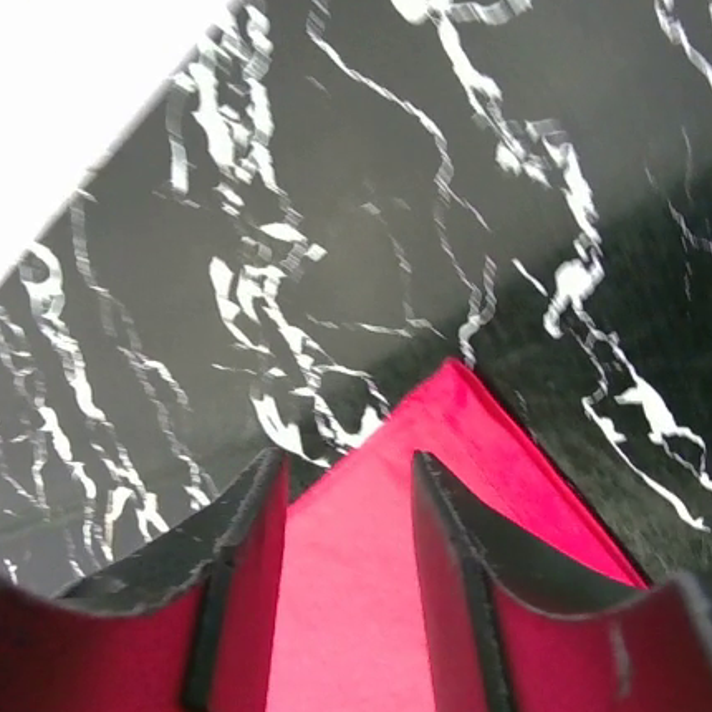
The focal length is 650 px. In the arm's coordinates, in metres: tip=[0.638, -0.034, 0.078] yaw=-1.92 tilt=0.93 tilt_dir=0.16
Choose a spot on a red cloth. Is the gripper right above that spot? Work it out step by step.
Red cloth: pixel (350, 701)
Where the gripper would land: (456, 427)
Gap right in the image ≈ -0.045 m
Gap up in the image ≈ -0.108 m
Image right, in the arm's axes = (cos(yaw), sin(yaw)) = (cos(-1.92), sin(-1.92)) = (-0.342, -0.940)
Image up, in the arm's axes = (-sin(yaw), cos(yaw)) = (0.940, -0.342)
Move = gap right × image right + gap up × image up = -0.045 × (-0.342, -0.940) + (-0.108) × (0.940, -0.342) = (-0.086, 0.079) m
New position = tip + move = (0.638, -0.034) + (-0.086, 0.079) = (0.552, 0.045) m
Distance to move = √((-0.086)² + 0.079²) = 0.117 m
Lined up (within 0.02 m)? 0.117 ≥ 0.02, so no
